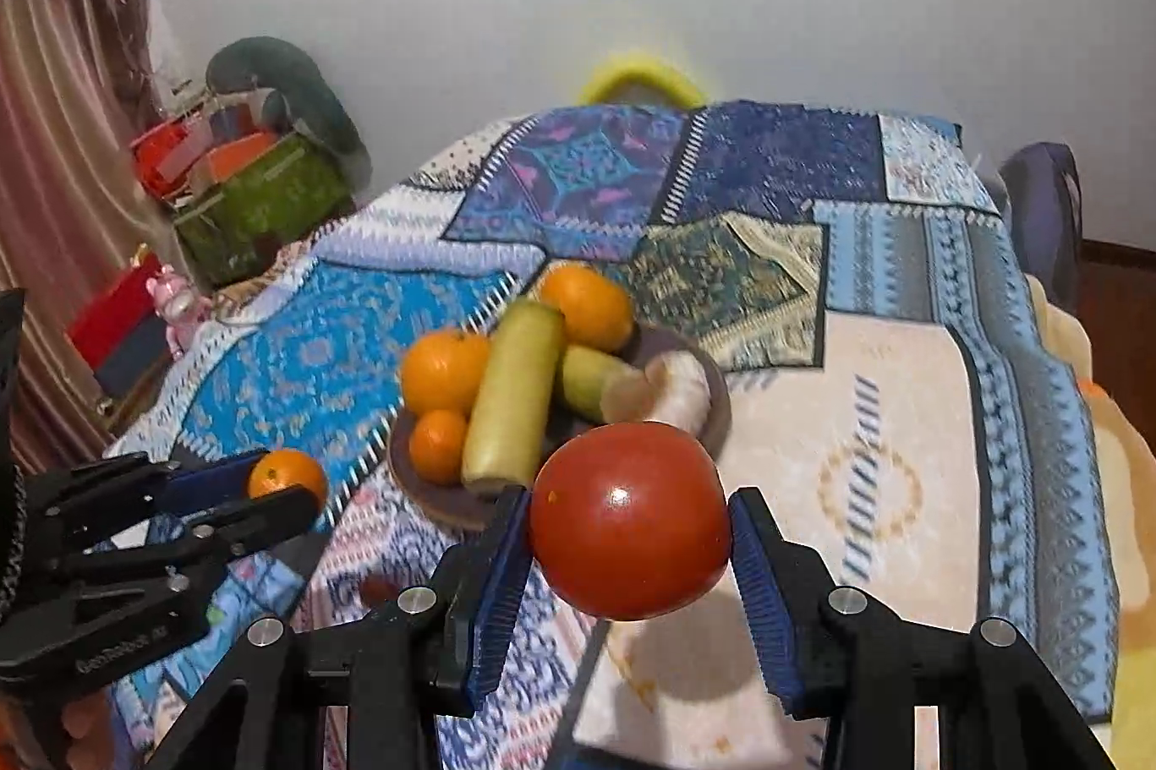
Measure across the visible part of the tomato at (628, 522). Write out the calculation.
True size ≈ 4.4 cm
Edges: (599, 427), (657, 616)
Size in pixels = √((657 - 599)² + (616 - 427)²) = 198 px
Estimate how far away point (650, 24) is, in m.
1.05
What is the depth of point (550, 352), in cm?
27.2
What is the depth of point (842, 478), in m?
0.24
